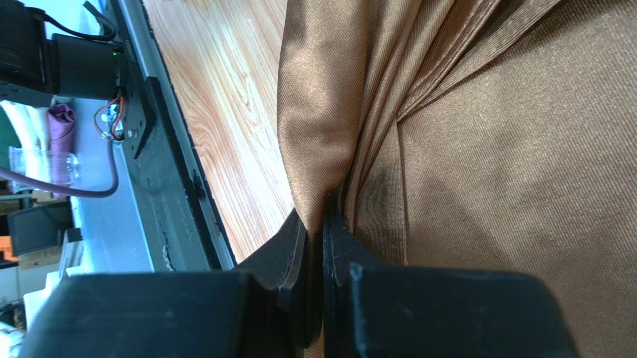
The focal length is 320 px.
Report the depth value at the point at column 520, row 215. Report lengths in metres.
Answer: 0.101
Report the depth value at the point at column 273, row 314. Report lengths in metres.
Answer: 0.050
Report the depth value at the point at column 538, row 178. Report lengths in metres.
Answer: 0.097
Report the depth value at the point at column 166, row 60. Report lengths in metres.
Answer: 0.299
Report the depth value at the point at column 549, row 281. Report lengths in metres.
Answer: 0.097
Report the depth value at the point at column 470, row 233. Report lengths in metres.
Answer: 0.113
